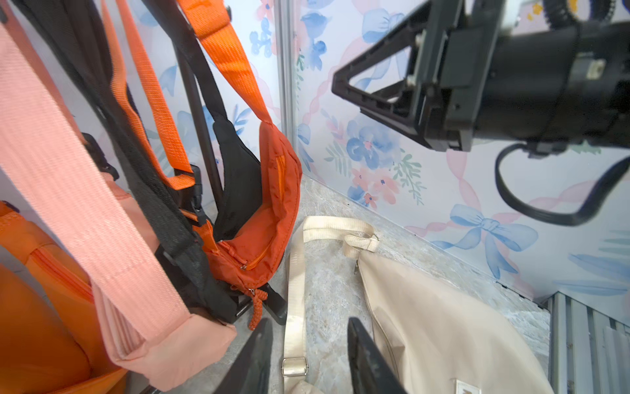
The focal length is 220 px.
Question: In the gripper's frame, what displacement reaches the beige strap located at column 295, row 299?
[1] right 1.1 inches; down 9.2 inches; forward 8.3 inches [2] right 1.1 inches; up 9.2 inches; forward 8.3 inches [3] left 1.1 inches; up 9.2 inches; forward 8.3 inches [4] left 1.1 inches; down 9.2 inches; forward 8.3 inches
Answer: [4]

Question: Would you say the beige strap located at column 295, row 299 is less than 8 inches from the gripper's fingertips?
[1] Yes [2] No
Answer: [2]

